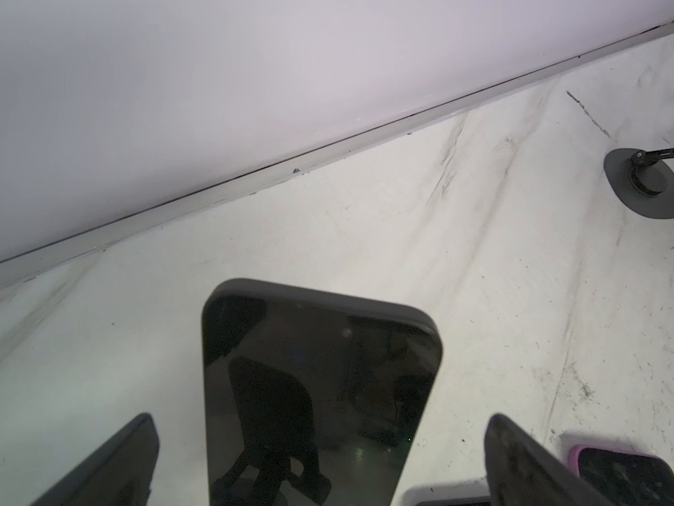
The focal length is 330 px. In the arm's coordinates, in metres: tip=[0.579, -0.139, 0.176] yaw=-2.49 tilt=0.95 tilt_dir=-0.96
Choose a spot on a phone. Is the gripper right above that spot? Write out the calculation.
Phone: at (321, 364)
Where the gripper would land: (319, 436)
Offset right in the image ≈ 0.000 m
Offset up in the image ≈ 0.018 m
Image right, in the arm's axes = (cos(yaw), sin(yaw)) = (cos(-2.49), sin(-2.49)) = (-0.795, -0.606)
Image up, in the arm's axes = (-sin(yaw), cos(yaw)) = (0.606, -0.795)
Move = offset right × image right + offset up × image up = 0.000 × (-0.795, -0.606) + 0.018 × (0.606, -0.795) = (0.011, -0.014) m
New position = tip + move = (0.579, -0.139) + (0.011, -0.014) = (0.590, -0.153) m
Length of the move = √(0.011² + (-0.014)²) = 0.018 m
Lined up (within 0.02 m)? 0.018 < 0.02, so yes
